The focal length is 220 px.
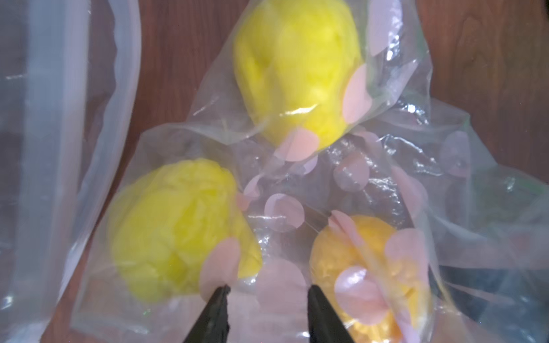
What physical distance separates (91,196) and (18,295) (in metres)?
0.064

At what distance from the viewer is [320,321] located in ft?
0.238

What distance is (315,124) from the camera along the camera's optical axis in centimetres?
11.2

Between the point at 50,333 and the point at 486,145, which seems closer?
the point at 50,333

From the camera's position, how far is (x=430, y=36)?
0.592 feet

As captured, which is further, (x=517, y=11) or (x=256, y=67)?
(x=517, y=11)

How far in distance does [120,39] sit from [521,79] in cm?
33.2

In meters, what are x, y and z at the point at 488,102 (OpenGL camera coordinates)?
(0.194, 0.059, -0.206)

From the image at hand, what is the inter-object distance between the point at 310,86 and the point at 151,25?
0.327ft

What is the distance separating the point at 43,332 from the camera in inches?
4.95

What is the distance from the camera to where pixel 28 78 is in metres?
0.108

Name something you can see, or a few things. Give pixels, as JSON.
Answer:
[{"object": "zip-top bag", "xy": [353, 174]}]

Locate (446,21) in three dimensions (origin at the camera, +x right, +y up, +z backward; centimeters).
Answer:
(14.1, 11.6, -18.4)

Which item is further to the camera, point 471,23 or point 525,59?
point 525,59

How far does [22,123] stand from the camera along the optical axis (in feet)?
0.360

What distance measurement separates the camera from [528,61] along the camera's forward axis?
21.5cm

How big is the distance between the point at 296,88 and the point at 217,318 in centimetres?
9.1

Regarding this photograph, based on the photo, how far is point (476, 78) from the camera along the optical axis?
0.652ft
